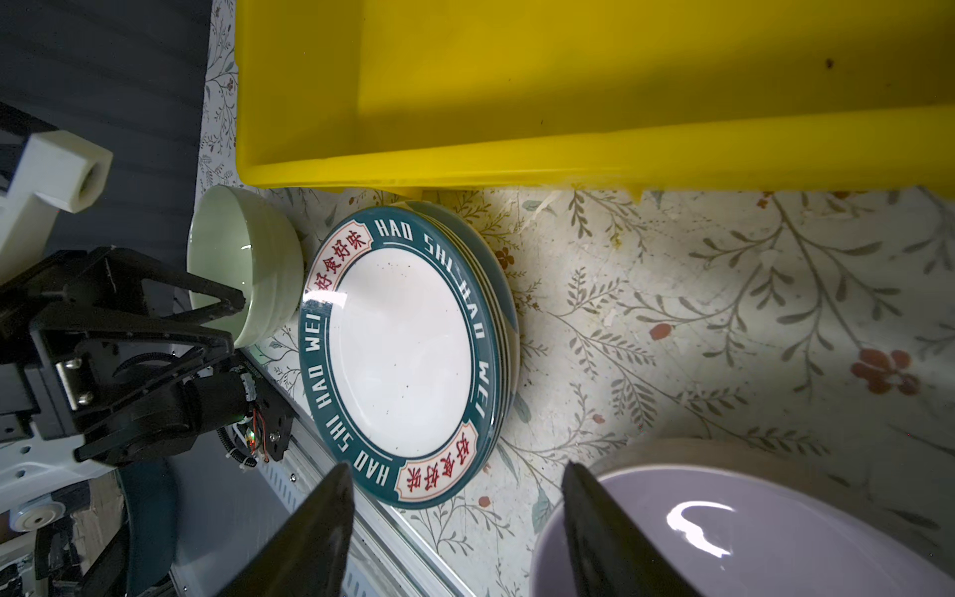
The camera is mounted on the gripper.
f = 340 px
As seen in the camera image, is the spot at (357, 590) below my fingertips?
Yes.
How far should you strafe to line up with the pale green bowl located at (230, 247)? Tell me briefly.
Maybe 26.4cm left.
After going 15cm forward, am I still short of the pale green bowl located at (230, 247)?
yes
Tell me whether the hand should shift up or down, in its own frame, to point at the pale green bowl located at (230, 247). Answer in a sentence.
Shift down.
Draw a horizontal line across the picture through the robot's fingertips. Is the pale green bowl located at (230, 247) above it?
Yes.
